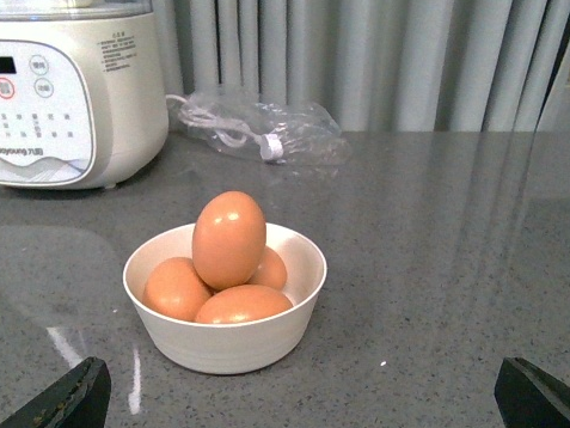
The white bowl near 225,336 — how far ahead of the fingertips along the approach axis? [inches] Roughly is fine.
Still 4 in.

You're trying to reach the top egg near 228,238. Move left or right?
For the top egg near 228,238, it's left.

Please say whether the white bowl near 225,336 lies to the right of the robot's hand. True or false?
False

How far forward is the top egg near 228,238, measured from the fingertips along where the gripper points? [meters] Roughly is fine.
Roughly 0.15 m ahead of the tips.

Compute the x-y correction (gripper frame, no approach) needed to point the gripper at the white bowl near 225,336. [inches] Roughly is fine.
Move 1 in left and 3 in down.

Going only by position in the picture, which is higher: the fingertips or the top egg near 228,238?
The top egg near 228,238 is higher in the picture.

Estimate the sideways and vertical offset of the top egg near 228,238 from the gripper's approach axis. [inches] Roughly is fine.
Shift 1 in left and 2 in down.

